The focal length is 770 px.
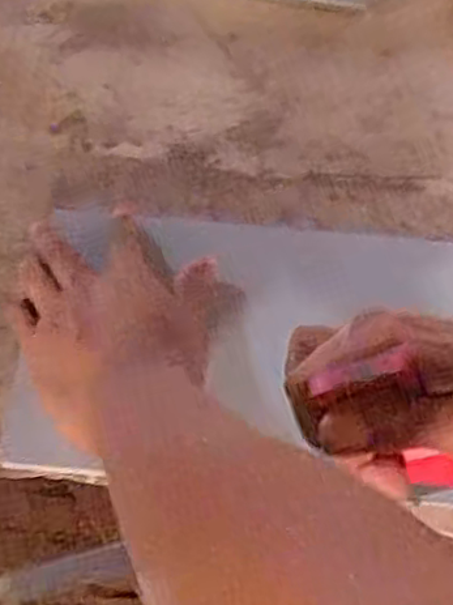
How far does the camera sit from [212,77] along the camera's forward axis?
0.69 m

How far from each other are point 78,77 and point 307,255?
0.28m

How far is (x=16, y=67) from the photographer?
0.67 metres

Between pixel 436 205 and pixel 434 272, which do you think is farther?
pixel 436 205

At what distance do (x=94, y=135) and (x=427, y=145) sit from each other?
277 millimetres

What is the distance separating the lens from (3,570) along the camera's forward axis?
1.20m

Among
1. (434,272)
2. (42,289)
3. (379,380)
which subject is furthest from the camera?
(434,272)

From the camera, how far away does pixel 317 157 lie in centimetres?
62.6

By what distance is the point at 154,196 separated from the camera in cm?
57.1

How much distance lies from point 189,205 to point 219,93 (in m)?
0.16

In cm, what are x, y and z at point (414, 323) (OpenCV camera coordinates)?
(8.3, 0.8, 35.8)

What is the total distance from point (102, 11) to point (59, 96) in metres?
0.16

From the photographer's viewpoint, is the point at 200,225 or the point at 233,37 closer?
the point at 200,225

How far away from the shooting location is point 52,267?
0.47m

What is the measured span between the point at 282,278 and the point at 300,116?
20.2 centimetres

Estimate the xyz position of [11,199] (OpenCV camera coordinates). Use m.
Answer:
(-0.157, -0.075, 0.549)

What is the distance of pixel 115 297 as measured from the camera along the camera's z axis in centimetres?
44.9

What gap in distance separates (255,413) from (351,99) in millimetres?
346

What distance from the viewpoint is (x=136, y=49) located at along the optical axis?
2.339 ft

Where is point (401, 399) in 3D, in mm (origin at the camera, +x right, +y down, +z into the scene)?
(71, 38, 332)

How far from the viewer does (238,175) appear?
60.1 centimetres

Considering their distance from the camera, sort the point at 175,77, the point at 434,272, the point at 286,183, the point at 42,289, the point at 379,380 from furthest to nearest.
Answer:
1. the point at 175,77
2. the point at 286,183
3. the point at 434,272
4. the point at 42,289
5. the point at 379,380

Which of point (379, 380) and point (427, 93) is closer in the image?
point (379, 380)
